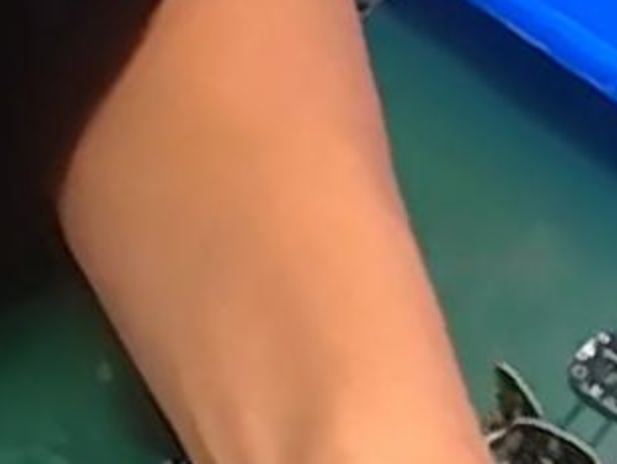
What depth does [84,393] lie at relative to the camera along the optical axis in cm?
33.6

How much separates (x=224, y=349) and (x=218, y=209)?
0.033 metres

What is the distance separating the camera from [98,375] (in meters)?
0.340

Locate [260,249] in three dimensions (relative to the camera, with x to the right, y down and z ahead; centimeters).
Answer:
(-0.8, 0.3, 26.0)

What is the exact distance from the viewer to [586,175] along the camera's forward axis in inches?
15.22

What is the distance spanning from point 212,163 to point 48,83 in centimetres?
5.4

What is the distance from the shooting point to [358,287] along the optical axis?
0.243 metres

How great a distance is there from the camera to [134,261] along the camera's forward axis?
0.287 m

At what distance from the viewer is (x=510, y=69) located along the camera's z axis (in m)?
0.418

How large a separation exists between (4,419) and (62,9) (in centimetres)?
9.3

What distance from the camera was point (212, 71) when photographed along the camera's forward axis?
29.2cm

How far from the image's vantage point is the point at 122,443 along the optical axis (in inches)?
13.00

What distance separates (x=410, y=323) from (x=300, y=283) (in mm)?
22

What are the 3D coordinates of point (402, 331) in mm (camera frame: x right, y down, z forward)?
(15, 16, 234)

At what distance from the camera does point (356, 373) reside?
0.725 ft

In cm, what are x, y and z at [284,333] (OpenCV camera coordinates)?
(-0.4, 1.7, 23.9)
